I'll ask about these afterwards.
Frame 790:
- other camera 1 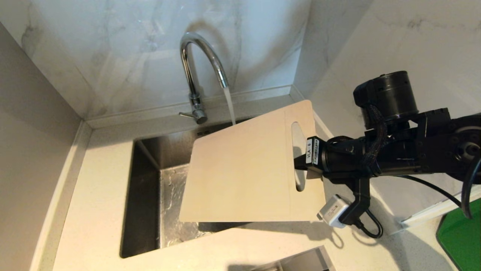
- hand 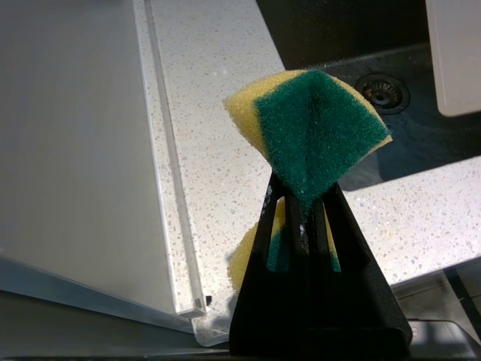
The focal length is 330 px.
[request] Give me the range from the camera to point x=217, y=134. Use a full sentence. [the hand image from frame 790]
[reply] Point x=217, y=134 lies at roughly 388 mm from the camera.
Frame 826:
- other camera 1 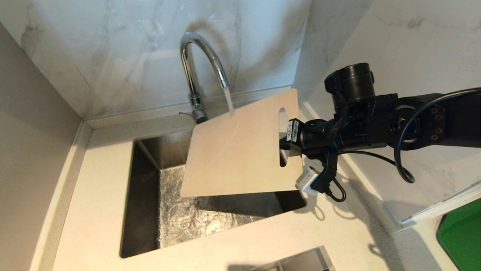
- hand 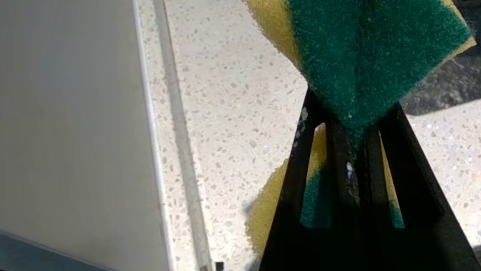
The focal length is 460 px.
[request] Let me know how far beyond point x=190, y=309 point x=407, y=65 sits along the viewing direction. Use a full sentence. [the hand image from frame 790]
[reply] Taking point x=190, y=309 as the reference, point x=407, y=65 is farther away by 425 mm.
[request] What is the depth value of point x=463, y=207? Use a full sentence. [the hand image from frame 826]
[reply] The camera is separated from point x=463, y=207 by 293 mm.
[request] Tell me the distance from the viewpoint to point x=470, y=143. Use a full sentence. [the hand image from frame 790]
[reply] Point x=470, y=143 sits 598 mm from the camera.
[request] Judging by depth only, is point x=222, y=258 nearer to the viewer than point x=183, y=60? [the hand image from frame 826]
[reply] yes
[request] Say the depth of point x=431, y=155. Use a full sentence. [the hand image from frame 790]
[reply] Along the camera's viewing axis, point x=431, y=155 is 590 mm out.
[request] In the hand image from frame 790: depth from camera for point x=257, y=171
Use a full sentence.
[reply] From the look of it, point x=257, y=171 is 357 mm from the camera.
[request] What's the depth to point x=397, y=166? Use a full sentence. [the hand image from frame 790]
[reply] The camera depth at point x=397, y=166 is 582 mm.
